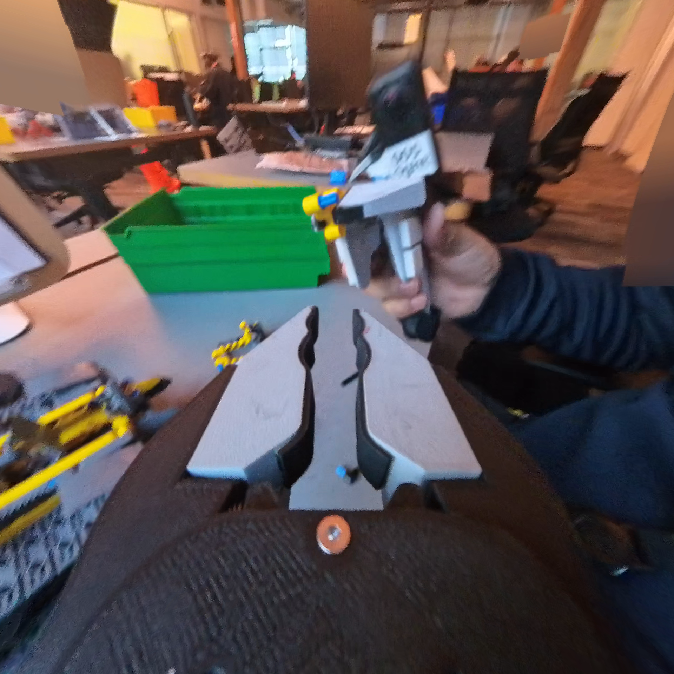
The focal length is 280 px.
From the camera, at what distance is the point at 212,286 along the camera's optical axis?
17.10 inches

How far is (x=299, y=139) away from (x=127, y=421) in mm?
1157

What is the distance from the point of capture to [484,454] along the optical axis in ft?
0.22

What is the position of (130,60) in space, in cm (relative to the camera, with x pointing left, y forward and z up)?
(347.4, 476.3, 465.6)

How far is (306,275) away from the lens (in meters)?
0.43

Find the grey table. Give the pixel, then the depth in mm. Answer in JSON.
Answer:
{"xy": [109, 321], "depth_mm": 380}

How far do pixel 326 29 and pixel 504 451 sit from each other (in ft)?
4.67

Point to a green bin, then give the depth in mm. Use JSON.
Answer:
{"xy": [218, 240], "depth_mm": 381}

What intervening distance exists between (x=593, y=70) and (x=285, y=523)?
7.29 metres

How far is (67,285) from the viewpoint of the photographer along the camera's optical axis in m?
0.45

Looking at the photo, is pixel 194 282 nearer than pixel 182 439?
No

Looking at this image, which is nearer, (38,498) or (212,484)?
(212,484)

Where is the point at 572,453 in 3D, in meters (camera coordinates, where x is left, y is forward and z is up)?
(-0.177, 0.213, -0.088)

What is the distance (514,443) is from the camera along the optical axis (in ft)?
0.23

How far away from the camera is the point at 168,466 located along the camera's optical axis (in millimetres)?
64

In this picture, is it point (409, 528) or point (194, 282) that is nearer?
point (409, 528)

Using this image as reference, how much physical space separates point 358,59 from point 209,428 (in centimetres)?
162.9

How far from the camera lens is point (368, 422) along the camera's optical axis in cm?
7.5

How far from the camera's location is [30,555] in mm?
146
